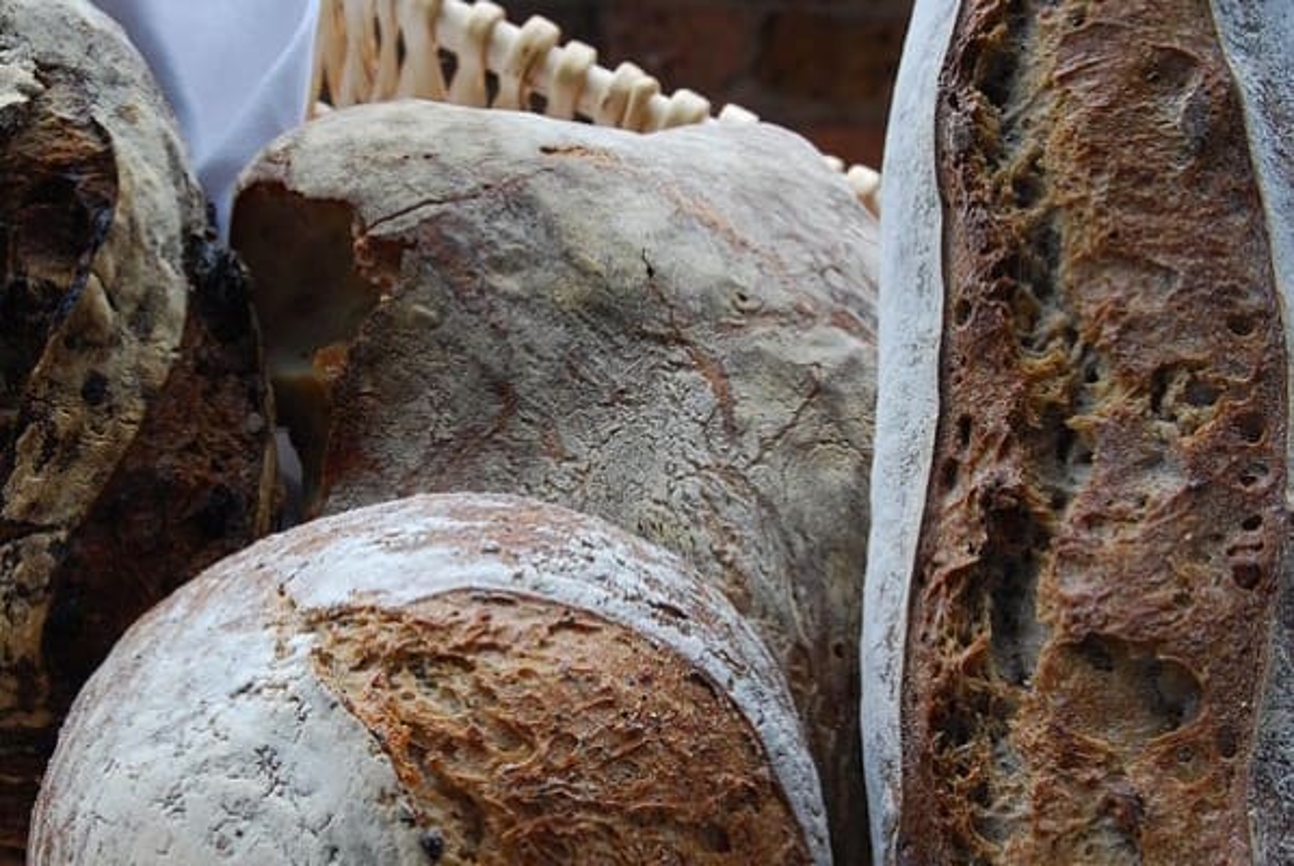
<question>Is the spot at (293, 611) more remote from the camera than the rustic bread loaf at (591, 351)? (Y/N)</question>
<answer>N</answer>
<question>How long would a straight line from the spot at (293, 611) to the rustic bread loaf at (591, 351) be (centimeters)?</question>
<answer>18 cm</answer>
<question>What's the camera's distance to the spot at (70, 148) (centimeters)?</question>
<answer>86 cm</answer>
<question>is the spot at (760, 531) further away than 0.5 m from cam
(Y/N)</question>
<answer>Y</answer>
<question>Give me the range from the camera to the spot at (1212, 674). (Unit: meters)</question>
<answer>0.78 m</answer>
